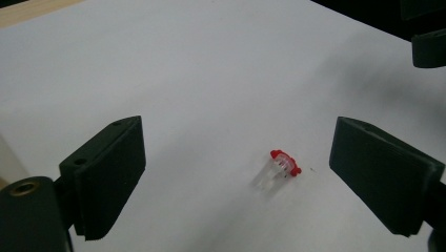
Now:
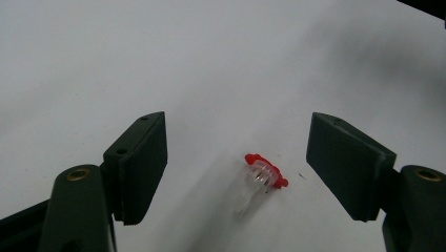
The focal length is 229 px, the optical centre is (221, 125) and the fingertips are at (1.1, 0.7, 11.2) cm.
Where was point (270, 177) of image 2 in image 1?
[288, 166]
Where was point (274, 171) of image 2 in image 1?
[291, 161]
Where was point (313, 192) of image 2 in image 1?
[320, 181]
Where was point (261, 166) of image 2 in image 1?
[282, 157]
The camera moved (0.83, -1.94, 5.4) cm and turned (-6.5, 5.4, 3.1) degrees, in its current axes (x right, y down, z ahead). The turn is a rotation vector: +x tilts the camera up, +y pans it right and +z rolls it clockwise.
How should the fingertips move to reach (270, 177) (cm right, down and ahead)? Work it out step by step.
Match in image 1: (288, 166)
Lens distortion: small
Without the rotation = (288, 166) rotated by (6.5, -5.4, -3.1) degrees = (266, 136)
Shift in y = 136 - 177 = -41 px
Pixels from centre = 136 - 125 = 11 px
Depth = (focal length * move down - pixels from centre * move ahead) / shift = (229 * (-1.94) - 11 * 5.4) / (-41) = (-444.26 - 59.4) / (-41) = -503.66 / (-41) = 12.3 cm
Right of the camera = (x - centre x) * depth / focal length = (270 - 221) * 12.3 / 229 = 2.6 cm
Down from the camera = (y - centre y) * depth / focal length = (177 - 125) * 12.3 / 229 = 2.8 cm
From the fingertips = (right, down, depth) - fingertips = (2.6, 2.8, 12.3) - (1.1, 0.7, 11.2) = (1.5, 2.1, 1.1) cm
Is that point where the fingertips would close? no
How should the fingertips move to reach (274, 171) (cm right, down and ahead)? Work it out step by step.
Match in image 1: (291, 161)
Lens distortion: small
Without the rotation = (291, 161) rotated by (6.5, -5.4, -3.1) degrees = (268, 131)
Shift in y = 131 - 171 = -40 px
Pixels from centre = 131 - 125 = 6 px
Depth = (focal length * move down - pixels from centre * move ahead) / shift = (229 * (-1.94) - 6 * 5.4) / (-40) = (-444.26 - 32.4) / (-40) = -476.66 / (-40) = 11.9 cm
Right of the camera = (x - centre x) * depth / focal length = (274 - 221) * 11.9 / 229 = 2.8 cm
Down from the camera = (y - centre y) * depth / focal length = (171 - 125) * 11.9 / 229 = 2.4 cm
From the fingertips = (right, down, depth) - fingertips = (2.8, 2.4, 11.9) - (1.1, 0.7, 11.2) = (1.7, 1.7, 0.7) cm
Is that point where the fingertips would close? no
